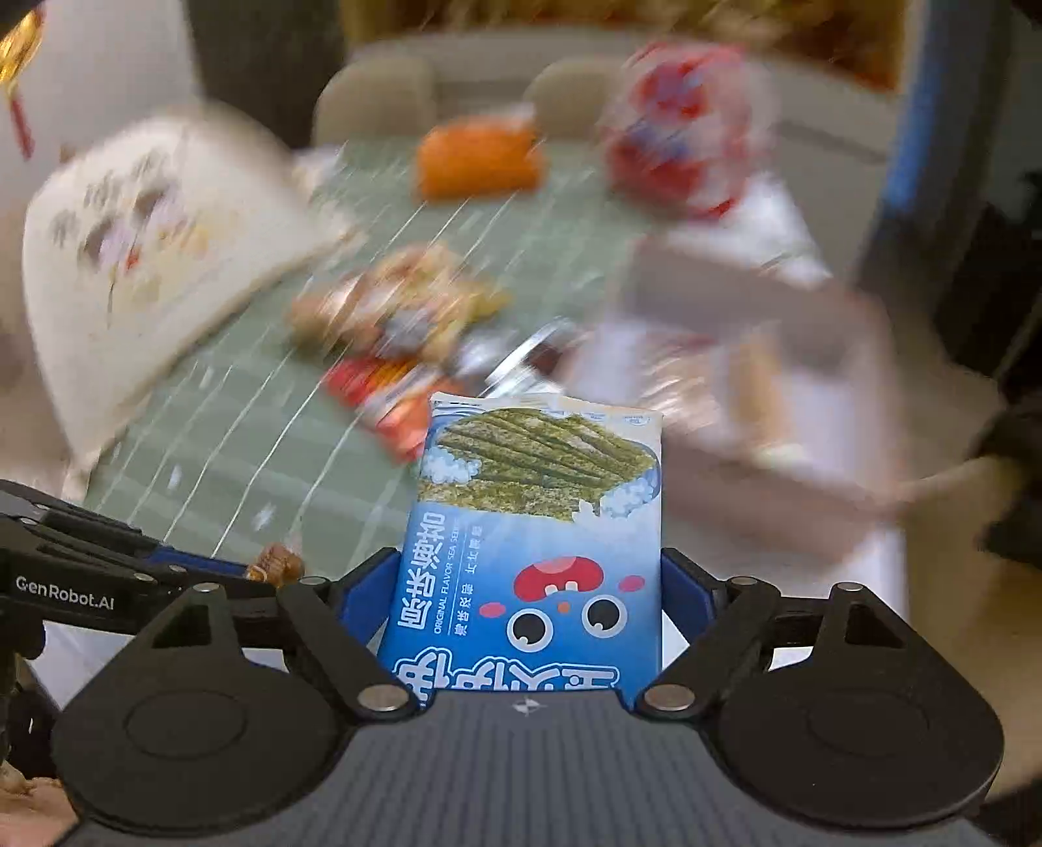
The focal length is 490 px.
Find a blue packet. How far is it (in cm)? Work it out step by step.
Location: (529, 571)
Endpoints: (403, 548), (659, 551)
Size in pixels = √((659 − 403)² + (551 − 548)²) = 256 px
True size ≈ 6.0 cm
Depth = focal length × true size / size in pixels = 490 × 6.0 / 256 = 11.5 cm
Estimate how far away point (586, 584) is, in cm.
10.5
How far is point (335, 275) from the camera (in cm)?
44.5
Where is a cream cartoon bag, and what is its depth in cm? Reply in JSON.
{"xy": [157, 230], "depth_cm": 33.3}
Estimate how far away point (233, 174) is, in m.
0.382
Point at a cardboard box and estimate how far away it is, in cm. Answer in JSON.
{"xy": [819, 507], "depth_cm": 21.7}
